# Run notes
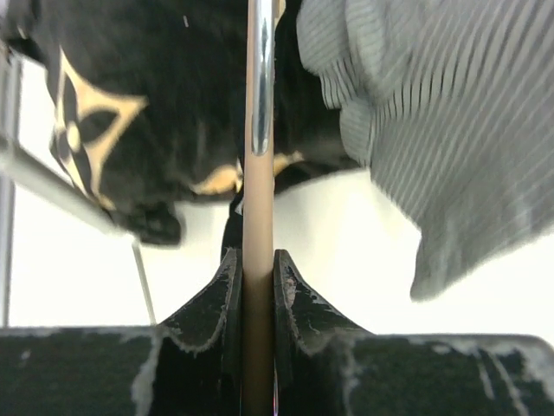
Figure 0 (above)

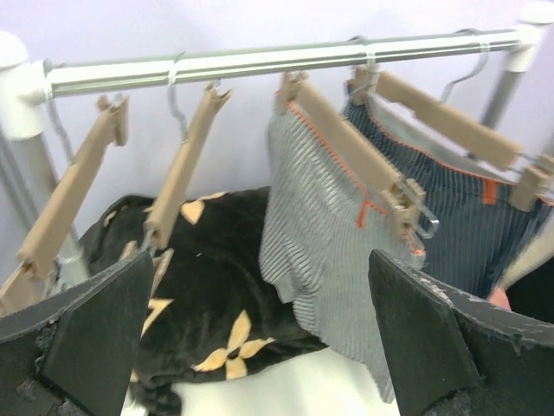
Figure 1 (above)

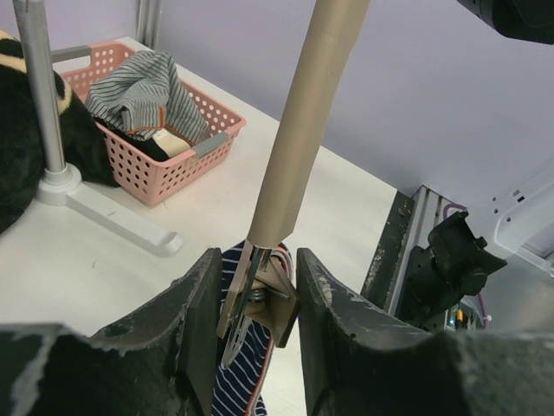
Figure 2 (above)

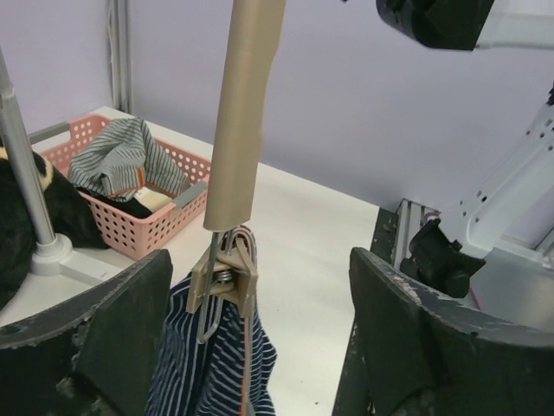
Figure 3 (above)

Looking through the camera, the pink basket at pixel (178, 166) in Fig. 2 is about 50.2cm away.
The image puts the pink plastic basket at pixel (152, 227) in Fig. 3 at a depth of 51.4cm.
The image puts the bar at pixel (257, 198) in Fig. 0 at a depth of 12.6cm.
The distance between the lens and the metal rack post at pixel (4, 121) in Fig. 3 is 36.2cm.
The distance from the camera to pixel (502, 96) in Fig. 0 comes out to 17.3cm.
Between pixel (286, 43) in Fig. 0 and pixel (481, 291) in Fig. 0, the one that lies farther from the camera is pixel (481, 291) in Fig. 0.
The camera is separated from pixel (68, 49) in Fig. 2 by 58.0cm.
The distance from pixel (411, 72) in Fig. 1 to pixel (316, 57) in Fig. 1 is 50.8cm.
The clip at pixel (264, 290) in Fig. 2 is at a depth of 14.6cm.
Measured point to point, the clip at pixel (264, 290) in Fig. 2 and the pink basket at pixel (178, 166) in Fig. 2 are 38.8cm apart.
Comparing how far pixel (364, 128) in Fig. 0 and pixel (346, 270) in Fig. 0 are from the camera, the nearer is pixel (364, 128) in Fig. 0.
